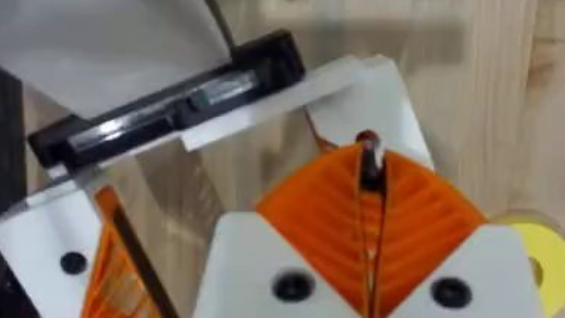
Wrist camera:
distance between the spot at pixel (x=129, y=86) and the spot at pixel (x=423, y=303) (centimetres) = 11.6
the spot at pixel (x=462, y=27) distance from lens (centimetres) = 37.2
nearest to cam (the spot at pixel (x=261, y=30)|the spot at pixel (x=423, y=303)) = spot at pixel (x=423, y=303)
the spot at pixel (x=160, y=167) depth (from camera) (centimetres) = 40.4
